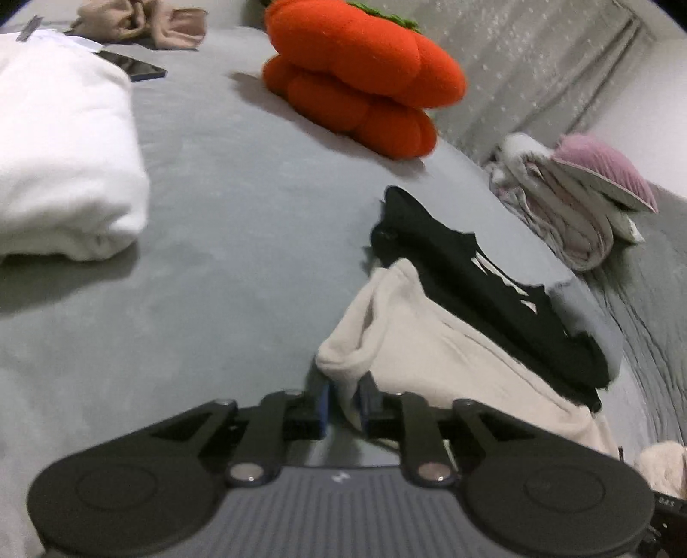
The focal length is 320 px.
Q1. Could you check if the spot at 136,293 is closer to the camera than 8 inches?
A1. Yes.

Q2. Could you check if the spot at 587,379 is closer to the camera than 6 inches?
A2. No.

Q3. Could you check if the spot at 182,405 is closer to the camera than 3 inches?
A3. No.

Q4. Could you check if the spot at 226,321 is closer to the camera than 2.9 inches?
A4. No.

Q5. Could you check if the spot at 80,240 is closer to the camera than 9 inches?
A5. Yes.

